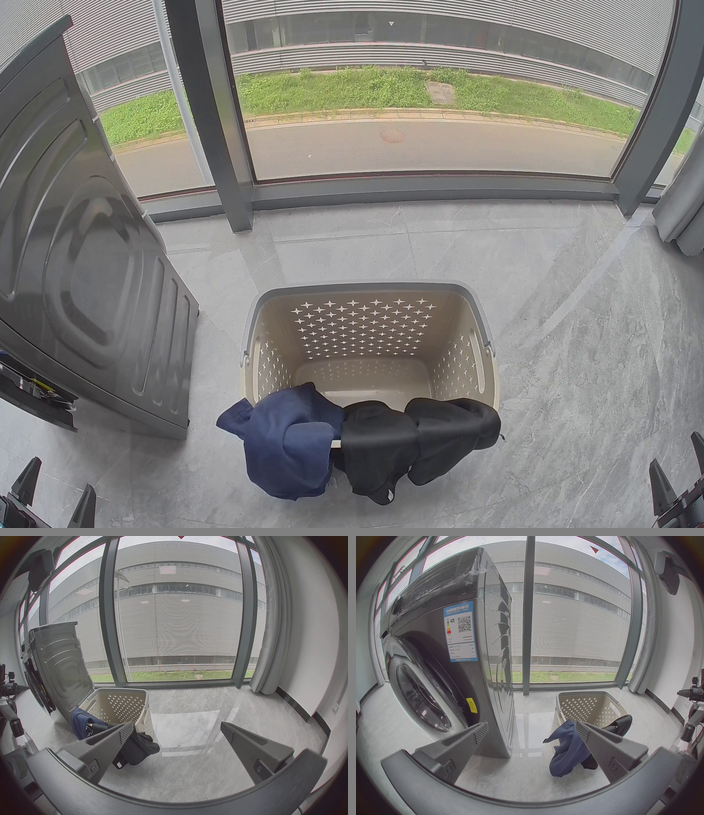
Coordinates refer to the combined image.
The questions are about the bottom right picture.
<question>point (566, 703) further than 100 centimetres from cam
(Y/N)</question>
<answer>N</answer>
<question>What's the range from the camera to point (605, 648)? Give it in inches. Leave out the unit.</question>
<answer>38.9</answer>
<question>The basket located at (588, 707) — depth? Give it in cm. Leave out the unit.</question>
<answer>55.2</answer>
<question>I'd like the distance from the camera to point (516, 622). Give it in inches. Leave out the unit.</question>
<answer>30.6</answer>
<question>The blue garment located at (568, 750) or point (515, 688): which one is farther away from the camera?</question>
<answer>point (515, 688)</answer>
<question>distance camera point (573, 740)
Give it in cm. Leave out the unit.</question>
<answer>25.9</answer>
